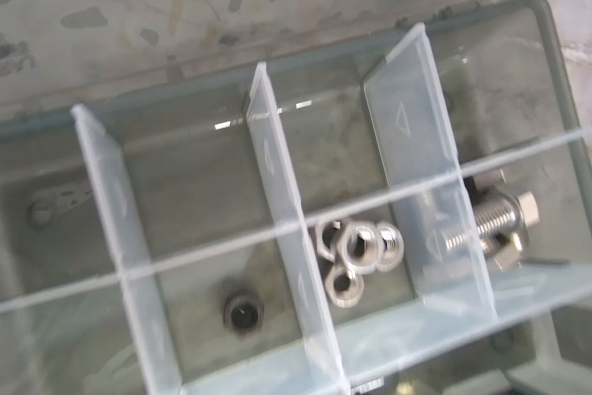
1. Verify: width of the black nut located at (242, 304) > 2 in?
nope
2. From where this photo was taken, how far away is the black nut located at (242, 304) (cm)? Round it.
approximately 18 cm
